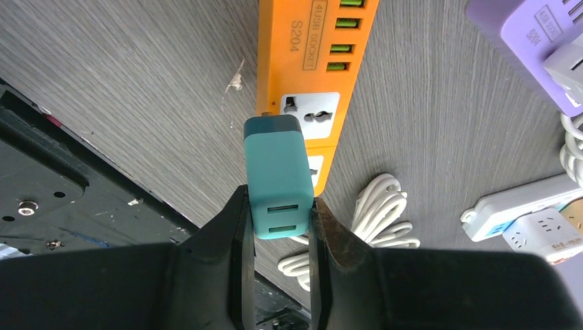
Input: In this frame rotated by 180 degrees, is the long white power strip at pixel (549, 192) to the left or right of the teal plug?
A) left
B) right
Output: A) left
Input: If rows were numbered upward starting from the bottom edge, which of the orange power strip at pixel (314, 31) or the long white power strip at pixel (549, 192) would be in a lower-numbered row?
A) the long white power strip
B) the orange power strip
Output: A) the long white power strip
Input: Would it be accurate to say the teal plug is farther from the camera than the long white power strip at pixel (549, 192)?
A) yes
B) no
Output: B) no
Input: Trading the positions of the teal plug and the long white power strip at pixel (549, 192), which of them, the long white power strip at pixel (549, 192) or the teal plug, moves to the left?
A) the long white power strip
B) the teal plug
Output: A) the long white power strip
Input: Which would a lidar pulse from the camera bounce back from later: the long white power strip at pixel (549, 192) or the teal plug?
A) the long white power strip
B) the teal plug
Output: A) the long white power strip
